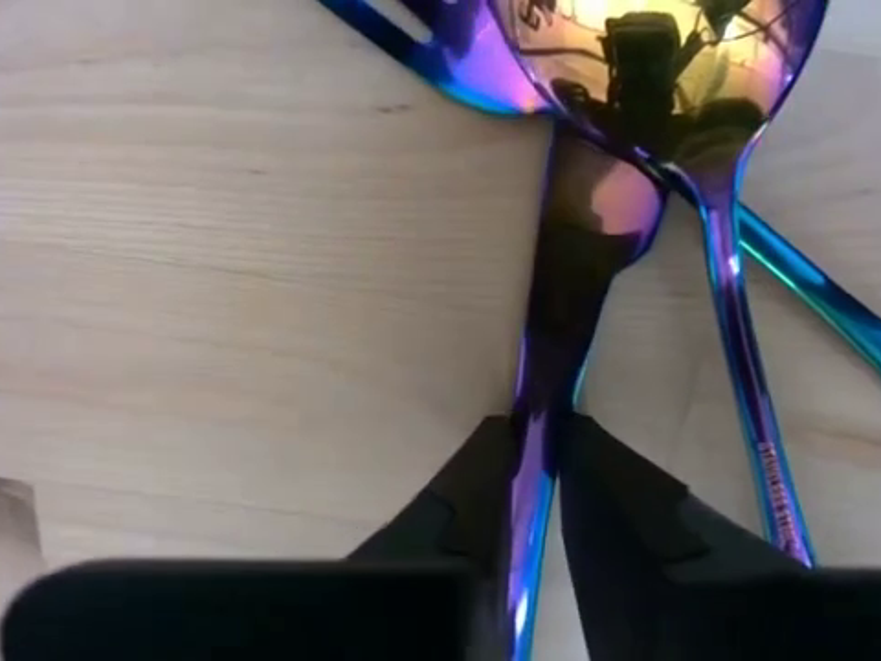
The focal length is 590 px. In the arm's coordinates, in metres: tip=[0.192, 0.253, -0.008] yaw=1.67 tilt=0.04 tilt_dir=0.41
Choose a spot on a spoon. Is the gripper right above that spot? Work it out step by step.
Spoon: pixel (659, 54)
Where the gripper would land: (535, 434)
Offset right in the image ≈ 0.012 m
Offset up in the image ≈ 0.063 m
Image right, in the arm's axes = (cos(yaw), sin(yaw)) = (cos(1.67), sin(1.67)) = (-0.099, 0.995)
Image up, in the arm's axes = (-sin(yaw), cos(yaw)) = (-0.995, -0.099)
Move = offset right * image right + offset up * image up = 0.012 * (-0.099, 0.995) + 0.063 * (-0.995, -0.099) = (-0.064, 0.006) m
Target = tip + move = (0.192, 0.253) + (-0.064, 0.006) = (0.128, 0.259) m
Distance to move = sqrt((-0.064)^2 + 0.006^2) = 0.064 m
Lined up (within 0.02 m)? 0.064 >= 0.02, so no
